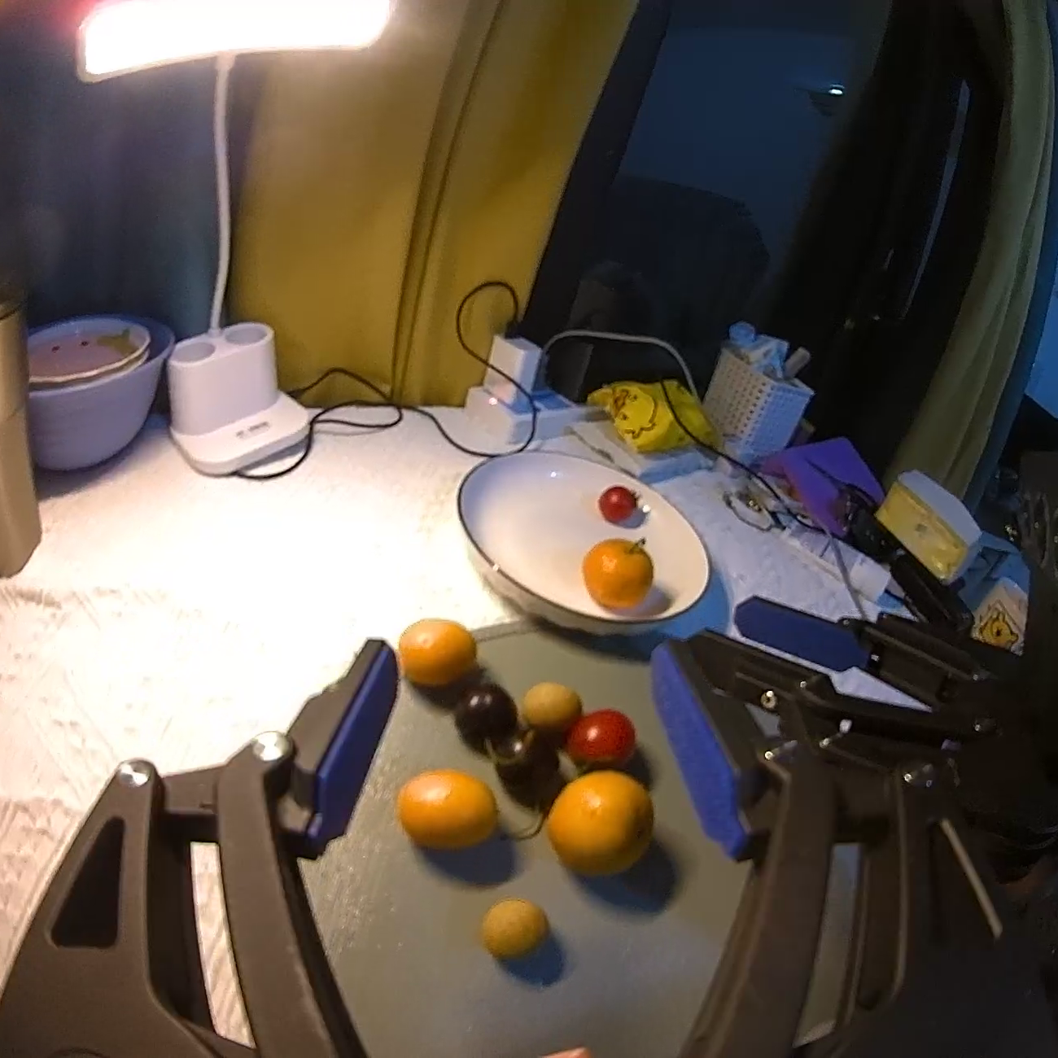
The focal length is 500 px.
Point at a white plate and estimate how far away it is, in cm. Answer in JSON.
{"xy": [531, 519], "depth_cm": 35.8}
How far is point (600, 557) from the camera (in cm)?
29.4
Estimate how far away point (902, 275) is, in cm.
74.5
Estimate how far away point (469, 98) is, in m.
0.276
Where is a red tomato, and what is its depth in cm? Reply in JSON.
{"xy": [603, 740], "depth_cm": 20.1}
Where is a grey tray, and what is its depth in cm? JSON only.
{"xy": [644, 942], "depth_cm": 14.7}
